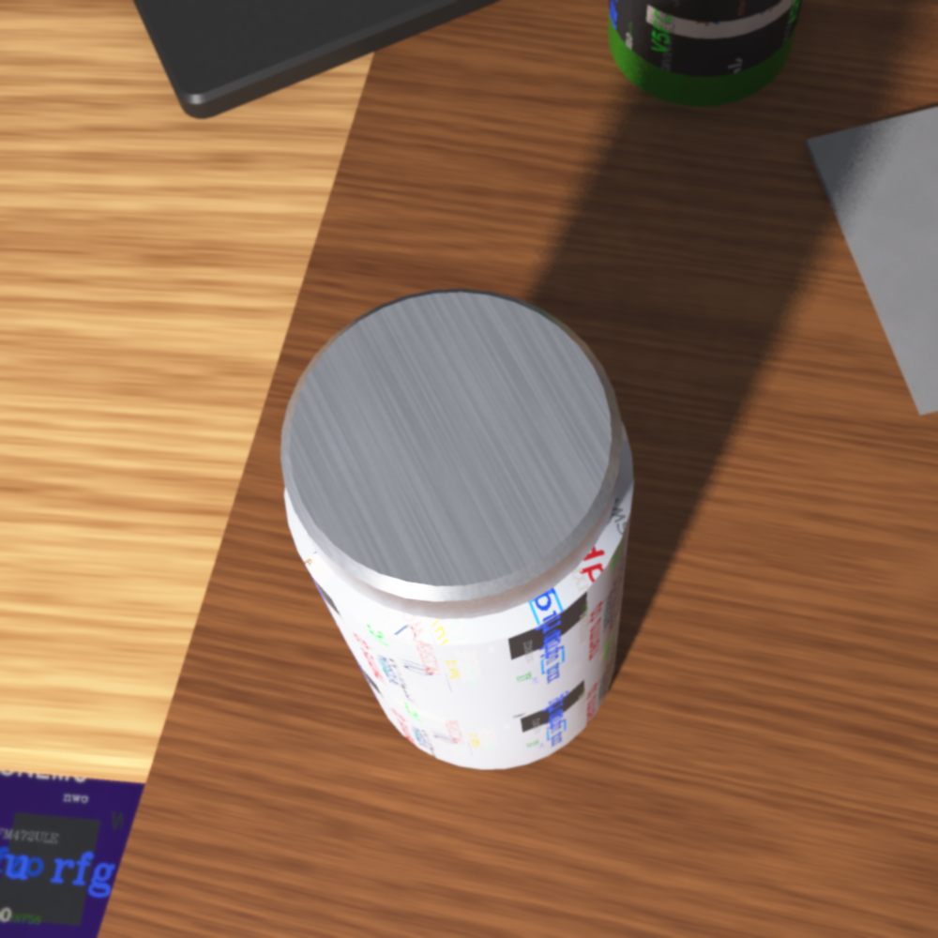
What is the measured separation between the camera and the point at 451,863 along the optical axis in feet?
1.190

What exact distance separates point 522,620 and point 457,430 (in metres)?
0.037

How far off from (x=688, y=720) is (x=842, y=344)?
0.404 ft

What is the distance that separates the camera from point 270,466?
41.0 centimetres

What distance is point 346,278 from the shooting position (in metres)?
0.434

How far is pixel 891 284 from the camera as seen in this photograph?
417mm

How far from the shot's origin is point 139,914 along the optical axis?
0.363 m

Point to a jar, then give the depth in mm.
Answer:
(465, 518), 245 mm

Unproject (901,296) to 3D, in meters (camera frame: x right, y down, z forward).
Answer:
(0.129, -0.051, 0.415)

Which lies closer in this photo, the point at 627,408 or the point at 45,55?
the point at 627,408

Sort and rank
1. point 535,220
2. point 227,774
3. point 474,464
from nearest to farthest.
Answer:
point 474,464, point 227,774, point 535,220

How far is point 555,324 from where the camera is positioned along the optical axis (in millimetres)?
259

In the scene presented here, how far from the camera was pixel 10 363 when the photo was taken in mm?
432

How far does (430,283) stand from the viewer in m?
0.431

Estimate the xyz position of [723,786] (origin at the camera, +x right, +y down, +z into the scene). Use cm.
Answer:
(6.7, 8.3, 36.6)

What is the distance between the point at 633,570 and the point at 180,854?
0.144 metres

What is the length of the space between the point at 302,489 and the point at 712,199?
232 mm

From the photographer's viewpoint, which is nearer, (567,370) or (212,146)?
(567,370)
